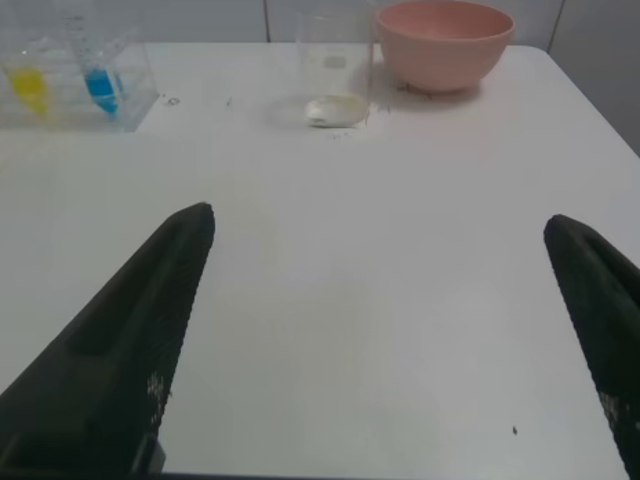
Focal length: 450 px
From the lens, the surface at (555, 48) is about 62.0 cm away.
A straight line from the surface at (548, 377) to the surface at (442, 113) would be 31.0 cm long.
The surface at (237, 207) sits 35.8 cm from the camera.
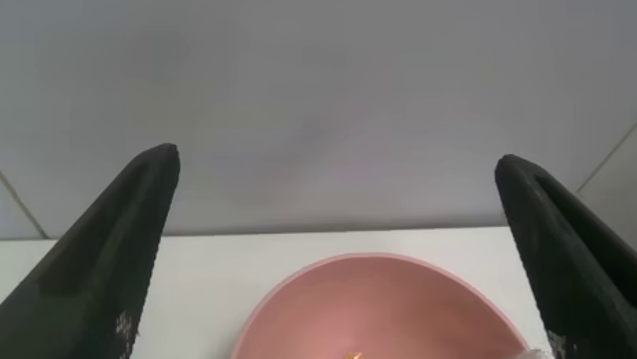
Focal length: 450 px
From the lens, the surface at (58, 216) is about 30.0 cm away.
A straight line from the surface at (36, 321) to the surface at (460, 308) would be 22.0 cm long.
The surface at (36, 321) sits 6.6 cm from the camera.
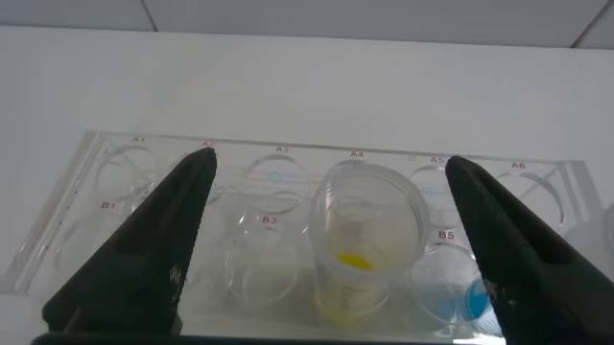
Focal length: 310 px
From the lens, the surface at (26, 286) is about 19.1 cm away.
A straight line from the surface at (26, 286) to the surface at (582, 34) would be 46.8 cm long.
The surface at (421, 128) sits 24.4 cm from the camera.
